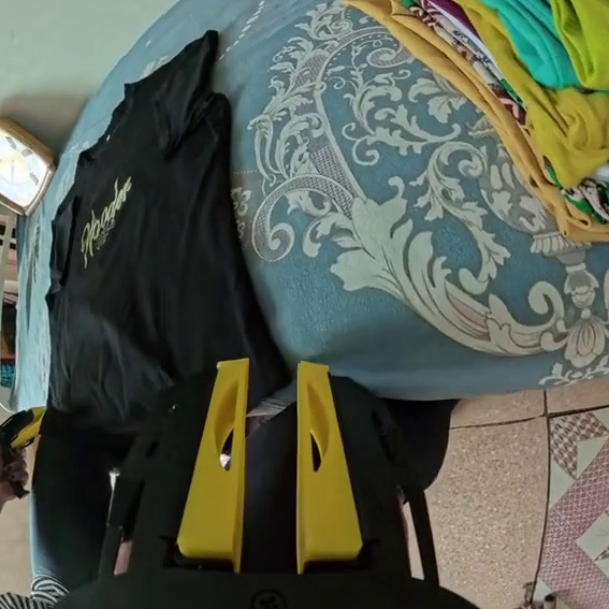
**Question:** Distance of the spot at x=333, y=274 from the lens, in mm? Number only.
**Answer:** 234

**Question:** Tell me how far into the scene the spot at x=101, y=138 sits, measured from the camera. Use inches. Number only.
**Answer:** 25.2

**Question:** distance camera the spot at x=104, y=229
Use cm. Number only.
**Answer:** 50.4

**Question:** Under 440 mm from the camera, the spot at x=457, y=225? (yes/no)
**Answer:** Yes

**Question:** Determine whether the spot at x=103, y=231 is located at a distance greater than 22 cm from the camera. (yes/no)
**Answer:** Yes

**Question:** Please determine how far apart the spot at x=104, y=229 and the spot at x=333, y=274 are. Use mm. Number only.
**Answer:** 502

